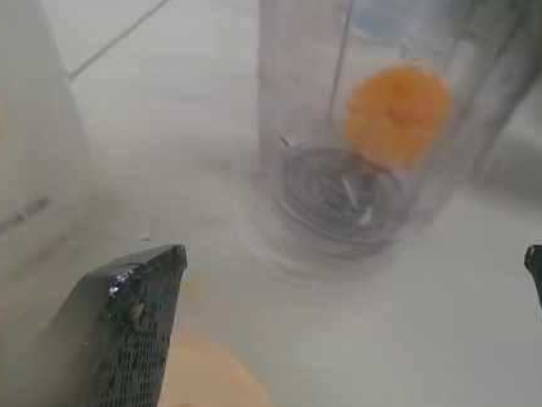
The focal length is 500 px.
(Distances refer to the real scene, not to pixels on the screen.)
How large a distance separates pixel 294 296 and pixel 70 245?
0.104 m

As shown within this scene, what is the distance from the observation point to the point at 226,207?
0.264 meters

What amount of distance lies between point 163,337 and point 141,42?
1.038 ft

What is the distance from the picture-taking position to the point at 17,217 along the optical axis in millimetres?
216

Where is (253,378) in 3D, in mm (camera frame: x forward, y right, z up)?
(188, -6, -67)

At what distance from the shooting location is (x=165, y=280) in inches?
3.49

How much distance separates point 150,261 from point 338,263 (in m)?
0.172

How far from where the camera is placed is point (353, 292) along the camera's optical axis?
0.767ft

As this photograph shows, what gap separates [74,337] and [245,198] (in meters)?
0.209

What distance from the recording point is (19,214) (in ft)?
0.709

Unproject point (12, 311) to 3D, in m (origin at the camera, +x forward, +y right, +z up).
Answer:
(0.205, -0.103, -0.043)

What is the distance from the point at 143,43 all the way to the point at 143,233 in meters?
0.177

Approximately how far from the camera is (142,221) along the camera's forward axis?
0.818 feet

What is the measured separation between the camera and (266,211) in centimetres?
26.5

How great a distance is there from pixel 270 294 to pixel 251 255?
2.5 centimetres

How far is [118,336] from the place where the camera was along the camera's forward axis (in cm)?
6.8

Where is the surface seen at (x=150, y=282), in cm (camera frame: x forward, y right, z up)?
(8.1, -1.9, -1.3)

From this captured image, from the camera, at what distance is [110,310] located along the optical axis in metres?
0.067
